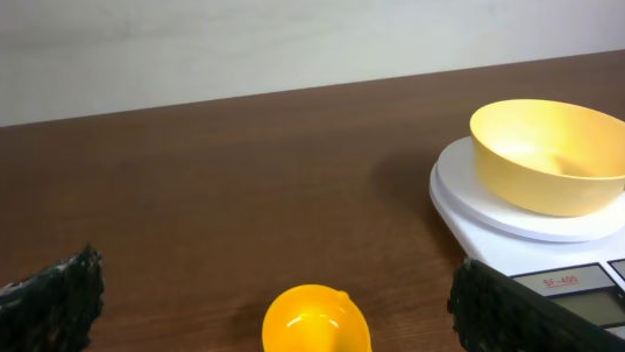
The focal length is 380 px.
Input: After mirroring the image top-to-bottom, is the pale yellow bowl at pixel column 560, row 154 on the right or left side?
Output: right
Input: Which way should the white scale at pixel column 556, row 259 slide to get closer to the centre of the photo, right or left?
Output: left
